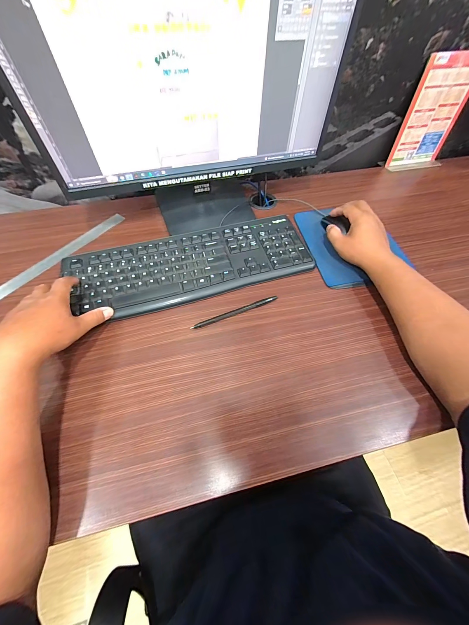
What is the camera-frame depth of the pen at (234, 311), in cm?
39.8
